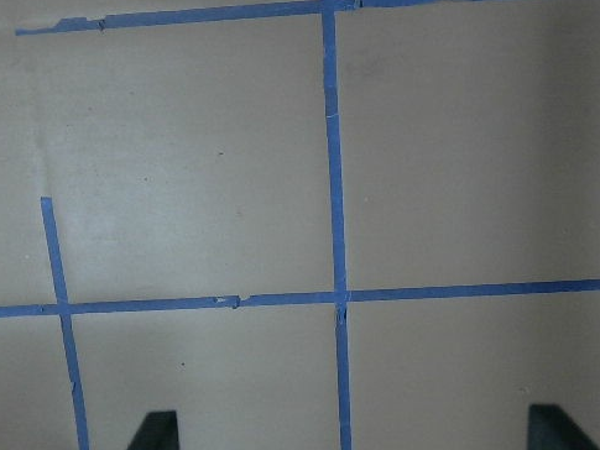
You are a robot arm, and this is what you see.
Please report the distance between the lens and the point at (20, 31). ~45.9 cm
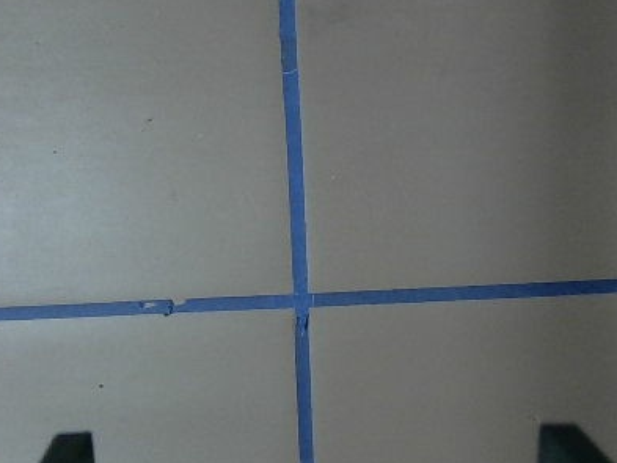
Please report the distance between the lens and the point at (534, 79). ~46.8 cm
